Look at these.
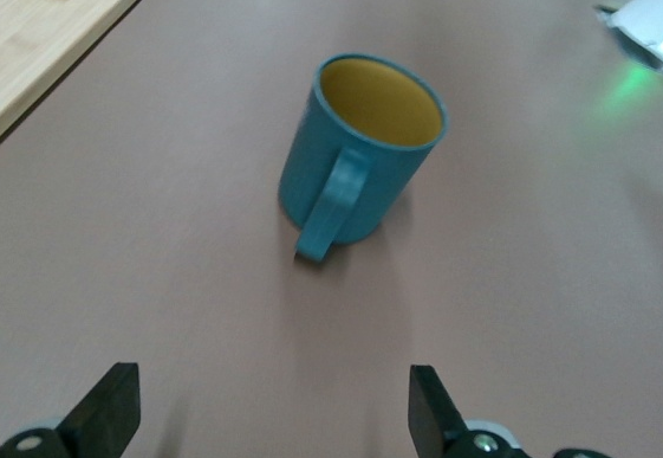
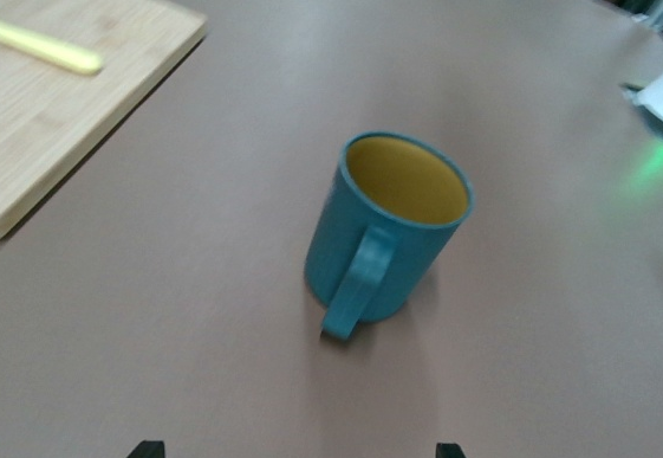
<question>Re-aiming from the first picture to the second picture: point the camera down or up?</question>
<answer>up</answer>
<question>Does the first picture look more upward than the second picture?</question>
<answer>no</answer>
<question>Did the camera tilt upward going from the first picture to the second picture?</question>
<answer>yes</answer>
